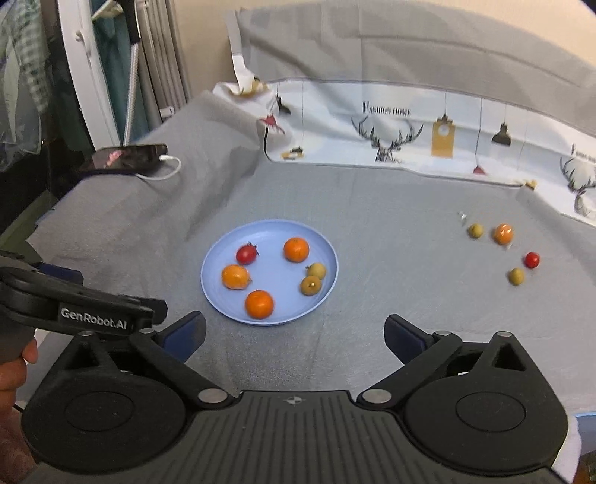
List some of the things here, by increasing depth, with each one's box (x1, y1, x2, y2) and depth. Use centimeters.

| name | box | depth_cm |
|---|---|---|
| orange fruit | [245, 290, 274, 319] | 34.4 |
| green olive | [508, 268, 525, 286] | 35.4 |
| red tomato | [524, 252, 540, 269] | 36.9 |
| black smartphone | [79, 144, 167, 176] | 37.2 |
| orange fruit | [221, 264, 251, 290] | 37.8 |
| green olive | [307, 262, 327, 280] | 38.8 |
| orange fruit | [493, 224, 514, 245] | 41.2 |
| blue plate | [201, 220, 338, 326] | 41.2 |
| orange fruit | [283, 237, 310, 263] | 41.3 |
| red tomato | [236, 242, 259, 265] | 41.4 |
| green olive | [468, 223, 484, 239] | 43.6 |

